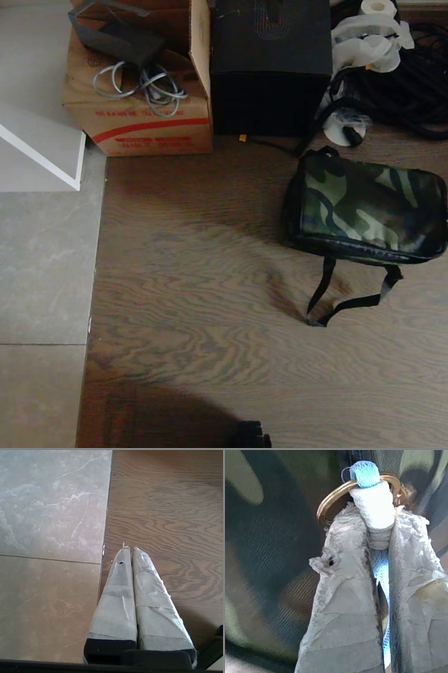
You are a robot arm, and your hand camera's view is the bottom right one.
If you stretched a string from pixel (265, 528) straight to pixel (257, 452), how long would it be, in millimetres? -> I get 41 millimetres.
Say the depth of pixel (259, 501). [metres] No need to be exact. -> Depth: 0.19 metres.
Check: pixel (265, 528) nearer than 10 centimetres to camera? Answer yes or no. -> No.
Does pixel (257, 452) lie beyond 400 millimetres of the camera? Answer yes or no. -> No.
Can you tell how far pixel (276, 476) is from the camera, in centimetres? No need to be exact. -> 17 centimetres from the camera.
